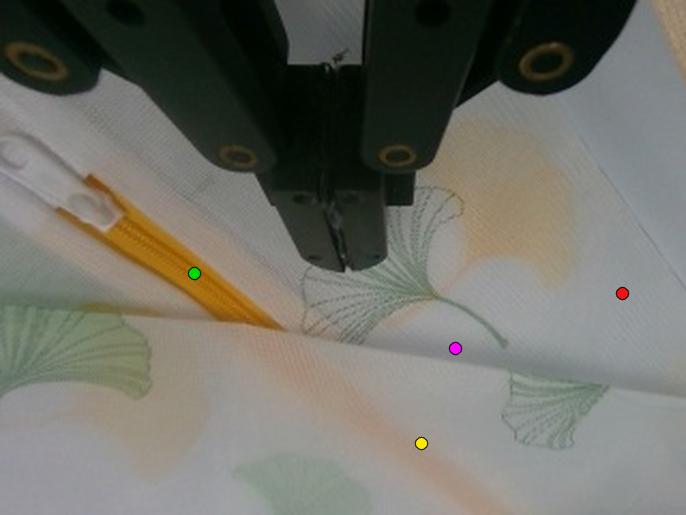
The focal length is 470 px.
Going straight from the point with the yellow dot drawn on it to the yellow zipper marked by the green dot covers 8.6 centimeters.
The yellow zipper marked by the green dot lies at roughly 11.7 centimeters from the camera.
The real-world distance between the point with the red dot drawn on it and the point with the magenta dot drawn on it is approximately 5.3 centimeters.
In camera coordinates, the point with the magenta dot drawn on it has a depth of 13.3 centimeters.
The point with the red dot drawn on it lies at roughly 13.0 centimeters from the camera.
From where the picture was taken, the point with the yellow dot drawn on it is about 14.5 centimeters away.
